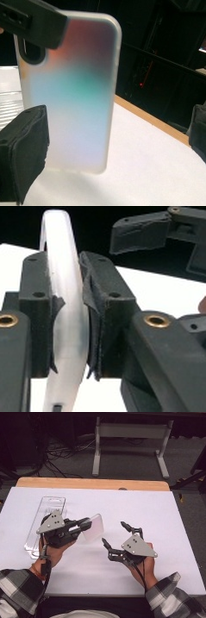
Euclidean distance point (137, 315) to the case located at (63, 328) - 2.1 centimeters.
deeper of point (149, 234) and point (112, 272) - Point (149, 234).
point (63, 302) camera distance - 7.7 centimeters.
